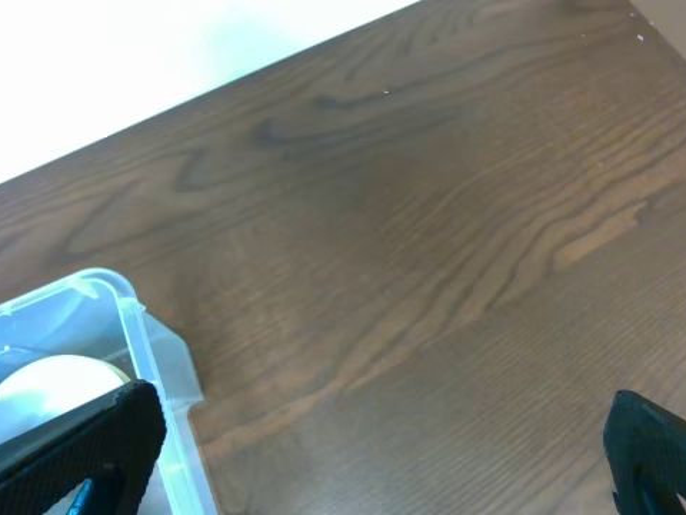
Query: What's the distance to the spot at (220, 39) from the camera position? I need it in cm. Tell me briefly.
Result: Measured from the camera, the spot at (220, 39) is 45.5 centimeters away.
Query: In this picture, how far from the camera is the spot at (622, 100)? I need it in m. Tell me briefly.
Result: In this image, the depth of the spot at (622, 100) is roughly 0.475 meters.
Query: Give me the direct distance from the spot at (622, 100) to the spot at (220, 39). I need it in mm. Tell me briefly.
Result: The real-world distance between the spot at (622, 100) and the spot at (220, 39) is approximately 421 millimeters.
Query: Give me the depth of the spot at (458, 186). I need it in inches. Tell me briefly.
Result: The estimated depth of the spot at (458, 186) from the camera is 18.0 inches.
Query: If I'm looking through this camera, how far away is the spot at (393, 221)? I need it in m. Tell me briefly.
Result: The spot at (393, 221) sits 0.451 meters from the camera.
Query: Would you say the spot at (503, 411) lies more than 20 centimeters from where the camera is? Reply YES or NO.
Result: YES
